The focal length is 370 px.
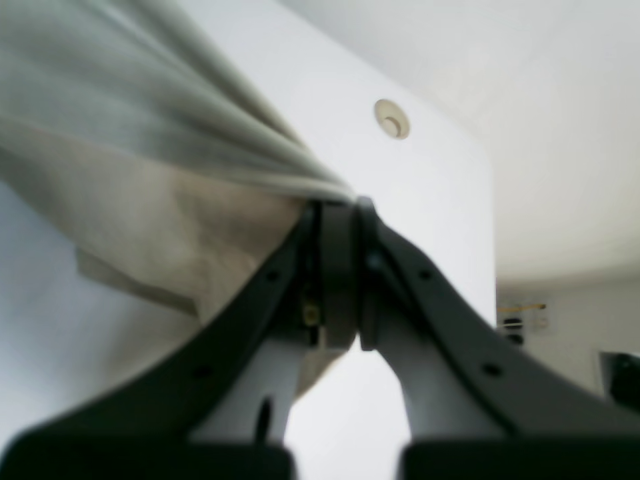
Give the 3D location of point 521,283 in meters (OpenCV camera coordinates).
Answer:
(0.833, 0.181, 1.449)

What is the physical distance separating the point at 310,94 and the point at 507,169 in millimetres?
548

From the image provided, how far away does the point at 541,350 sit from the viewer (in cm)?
150.4

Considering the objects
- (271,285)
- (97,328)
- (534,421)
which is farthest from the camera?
(97,328)

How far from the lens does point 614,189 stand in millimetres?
818

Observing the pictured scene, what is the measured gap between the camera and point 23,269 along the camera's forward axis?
0.277 metres

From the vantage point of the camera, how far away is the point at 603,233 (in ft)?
3.284

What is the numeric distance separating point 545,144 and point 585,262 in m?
0.709

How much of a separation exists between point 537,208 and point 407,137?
58.3 centimetres

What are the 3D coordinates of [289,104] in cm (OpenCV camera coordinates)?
(-3.7, -17.0, 46.1)

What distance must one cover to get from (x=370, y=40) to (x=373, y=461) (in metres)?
0.586

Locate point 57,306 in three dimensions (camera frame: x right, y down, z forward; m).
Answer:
(-0.191, 0.048, 0.281)

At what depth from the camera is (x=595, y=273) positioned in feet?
4.103

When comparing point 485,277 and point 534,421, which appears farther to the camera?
point 485,277

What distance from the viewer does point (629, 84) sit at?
0.569 m

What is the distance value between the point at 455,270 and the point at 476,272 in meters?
0.054

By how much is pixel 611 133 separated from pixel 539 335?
3.712 ft

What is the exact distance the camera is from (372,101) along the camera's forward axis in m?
0.554

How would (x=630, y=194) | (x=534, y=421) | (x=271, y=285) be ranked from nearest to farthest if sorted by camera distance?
(x=534, y=421)
(x=271, y=285)
(x=630, y=194)

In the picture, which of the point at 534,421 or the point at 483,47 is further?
the point at 483,47

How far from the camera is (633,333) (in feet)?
4.055

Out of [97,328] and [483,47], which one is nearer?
[97,328]

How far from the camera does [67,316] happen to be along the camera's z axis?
28.2cm
